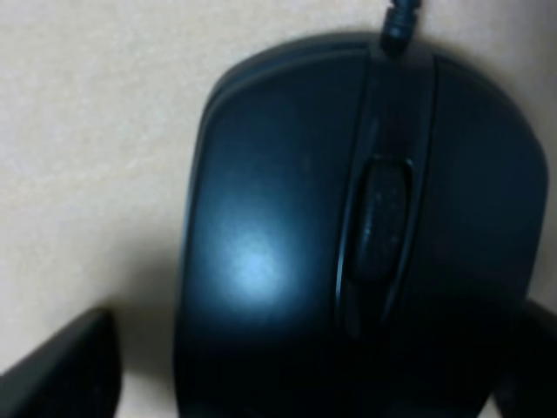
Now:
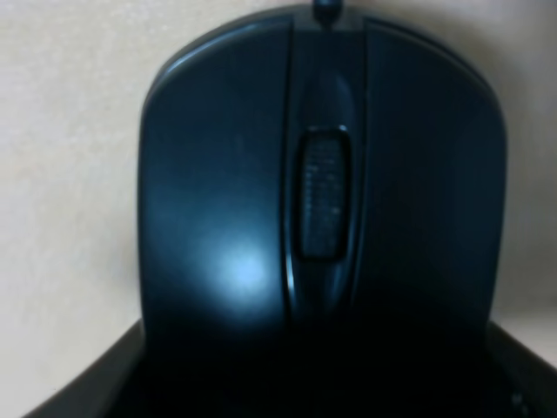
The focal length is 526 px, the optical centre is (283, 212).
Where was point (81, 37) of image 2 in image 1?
[55, 61]
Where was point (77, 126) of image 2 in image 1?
[51, 163]
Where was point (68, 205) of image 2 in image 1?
[41, 254]
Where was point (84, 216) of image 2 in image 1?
[60, 266]
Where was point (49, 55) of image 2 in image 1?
[19, 82]
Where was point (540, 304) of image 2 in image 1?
out of view
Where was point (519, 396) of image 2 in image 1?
on the gripper
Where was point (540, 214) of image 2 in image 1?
out of view
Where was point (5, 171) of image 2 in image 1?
out of view
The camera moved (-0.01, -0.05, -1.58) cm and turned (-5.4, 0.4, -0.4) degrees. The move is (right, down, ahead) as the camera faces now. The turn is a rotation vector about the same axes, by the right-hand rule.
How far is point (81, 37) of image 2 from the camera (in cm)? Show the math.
In image 1: (55, 61)
Lens distortion: small
With the camera's turn undone = (55, 61) rotated by (5.4, -0.4, 0.4) degrees = (44, 3)
Shift in x = 44 - 81 = -37 px
Pixels from centre = 44 - 283 = -239 px
Depth = (focal length * move right - pixels from centre * move ahead) / shift = (526 * (-0.01) - (-239) * (-1.58)) / (-37) = (-5.26 - 377.62) / (-37) = -382.88 / (-37) = 10.3 cm
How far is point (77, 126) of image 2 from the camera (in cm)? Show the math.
In image 1: (51, 163)
Lens distortion: small
With the camera's turn undone = (51, 163) rotated by (5.4, -0.4, 0.4) degrees = (44, 110)
Shift in x = 44 - 77 = -33 px
Pixels from centre = 44 - 283 = -239 px
Depth = (focal length * move right - pixels from centre * move ahead) / shift = (526 * (-0.01) - (-239) * (-1.58)) / (-33) = (-5.26 - 377.62) / (-33) = -382.88 / (-33) = 11.6 cm
